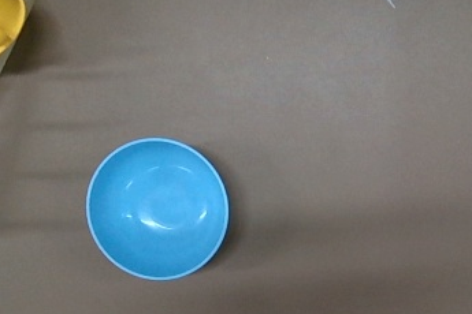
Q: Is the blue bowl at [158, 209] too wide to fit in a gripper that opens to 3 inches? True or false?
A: True
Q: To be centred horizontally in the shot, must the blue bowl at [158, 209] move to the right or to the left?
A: Right
